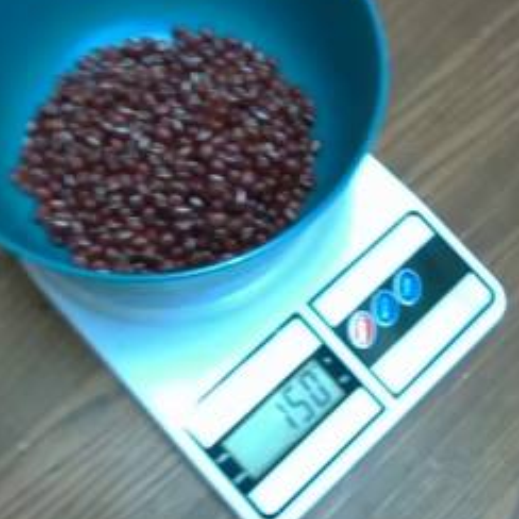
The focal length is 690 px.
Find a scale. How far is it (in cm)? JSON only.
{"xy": [439, 296], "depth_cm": 30.7}
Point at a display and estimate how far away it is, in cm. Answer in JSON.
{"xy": [305, 403], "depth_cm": 29.0}
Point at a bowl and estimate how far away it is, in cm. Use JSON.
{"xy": [11, 30], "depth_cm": 28.0}
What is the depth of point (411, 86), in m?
0.36
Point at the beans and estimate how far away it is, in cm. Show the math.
Location: (171, 145)
Edges: (18, 186), (314, 119)
Size in pixels = √((314 − 18)² + (186 − 119)²) = 303 px
True size ≈ 12.7 cm
Depth = focal length × true size / size in pixels = 690 × 12.7 / 303 = 28.9 cm
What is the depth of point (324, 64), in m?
0.29
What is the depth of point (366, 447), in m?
0.29
